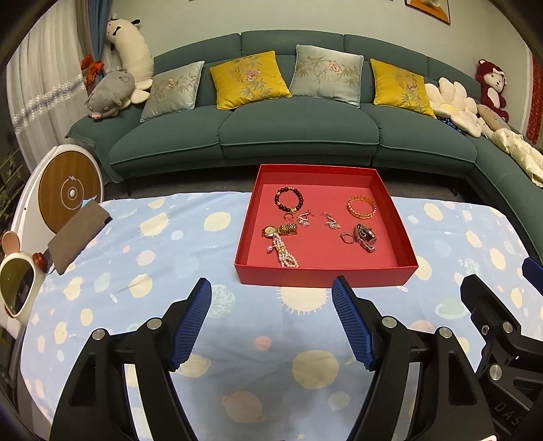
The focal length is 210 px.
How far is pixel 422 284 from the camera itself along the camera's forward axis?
252 mm

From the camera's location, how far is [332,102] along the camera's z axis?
94.9 centimetres

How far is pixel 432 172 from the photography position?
85.1 centimetres

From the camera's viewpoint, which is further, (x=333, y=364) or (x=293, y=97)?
(x=293, y=97)

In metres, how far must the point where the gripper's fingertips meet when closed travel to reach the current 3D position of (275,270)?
0.12

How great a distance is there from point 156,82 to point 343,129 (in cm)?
125.4

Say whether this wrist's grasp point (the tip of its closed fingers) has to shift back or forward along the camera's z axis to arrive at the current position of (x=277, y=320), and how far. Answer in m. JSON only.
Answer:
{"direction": "forward", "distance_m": 0.113}

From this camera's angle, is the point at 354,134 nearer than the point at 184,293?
No

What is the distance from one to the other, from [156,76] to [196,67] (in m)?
0.35

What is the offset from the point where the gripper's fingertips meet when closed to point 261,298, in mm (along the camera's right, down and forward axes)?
(-15, 57, 136)

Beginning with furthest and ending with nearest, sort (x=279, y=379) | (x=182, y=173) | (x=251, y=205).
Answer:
(x=182, y=173) > (x=251, y=205) > (x=279, y=379)

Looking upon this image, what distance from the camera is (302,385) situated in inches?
7.27

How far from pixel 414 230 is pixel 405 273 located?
0.14 m

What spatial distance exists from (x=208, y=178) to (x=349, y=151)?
80.8cm

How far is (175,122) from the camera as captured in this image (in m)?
0.90

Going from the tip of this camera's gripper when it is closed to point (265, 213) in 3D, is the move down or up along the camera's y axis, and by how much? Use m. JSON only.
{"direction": "up", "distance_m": 0.061}

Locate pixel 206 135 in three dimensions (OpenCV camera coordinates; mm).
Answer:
(-292, -408, 834)

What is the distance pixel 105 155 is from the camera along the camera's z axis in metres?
0.88

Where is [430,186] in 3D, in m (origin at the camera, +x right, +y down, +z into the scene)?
(0.994, -0.261, 1.039)

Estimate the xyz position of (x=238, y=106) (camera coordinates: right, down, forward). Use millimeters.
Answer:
(-185, -663, 1001)

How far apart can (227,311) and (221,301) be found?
17 millimetres

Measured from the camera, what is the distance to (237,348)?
220 mm

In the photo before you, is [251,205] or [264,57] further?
[264,57]

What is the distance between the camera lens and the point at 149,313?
0.25 m

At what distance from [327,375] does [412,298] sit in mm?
161

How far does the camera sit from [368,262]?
292 mm

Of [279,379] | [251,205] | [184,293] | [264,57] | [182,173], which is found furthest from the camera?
[182,173]
